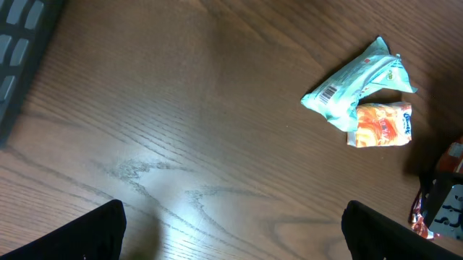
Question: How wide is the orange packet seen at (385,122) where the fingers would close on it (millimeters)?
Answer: 67 mm

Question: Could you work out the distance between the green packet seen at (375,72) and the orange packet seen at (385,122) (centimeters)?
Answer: 6.9 cm

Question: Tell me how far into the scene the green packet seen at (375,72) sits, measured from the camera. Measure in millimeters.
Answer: 261 mm

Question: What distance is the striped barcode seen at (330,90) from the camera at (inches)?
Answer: 10.9 in

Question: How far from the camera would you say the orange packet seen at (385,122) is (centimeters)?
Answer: 29.0 cm

